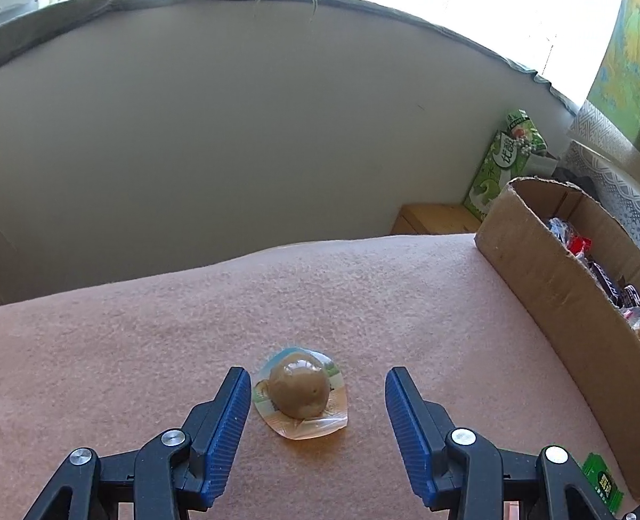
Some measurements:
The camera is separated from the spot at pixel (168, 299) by 15.8 centimetres.
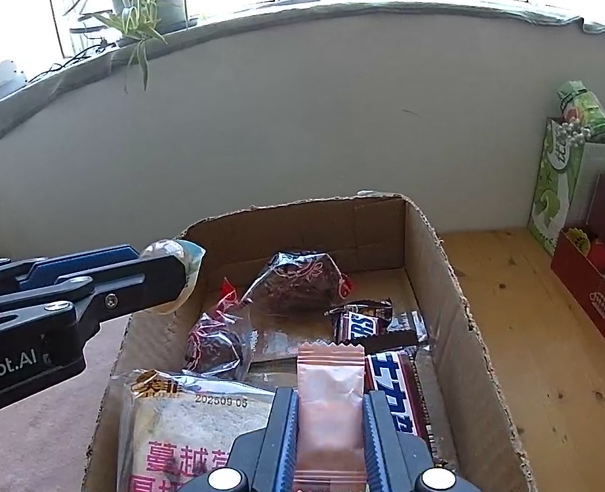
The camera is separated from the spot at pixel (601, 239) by 55.6 centimetres.
